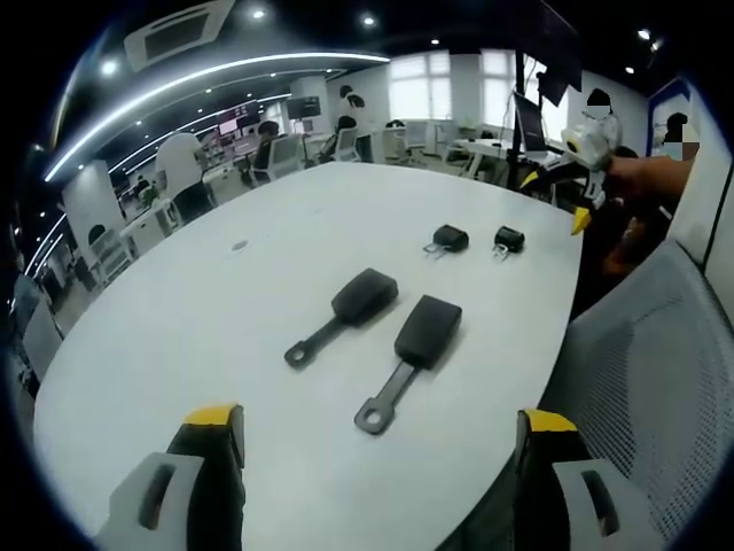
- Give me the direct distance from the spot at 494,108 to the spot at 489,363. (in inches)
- About 187.1 inches
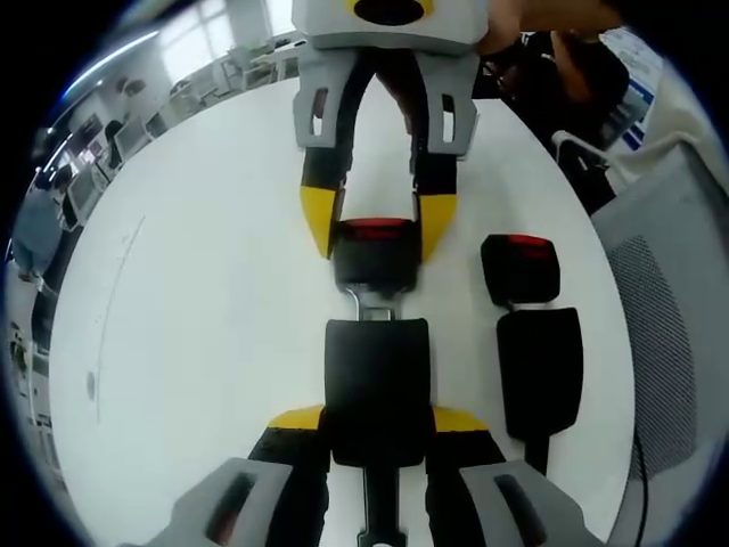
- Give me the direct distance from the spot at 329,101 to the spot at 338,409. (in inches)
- About 6.1 inches
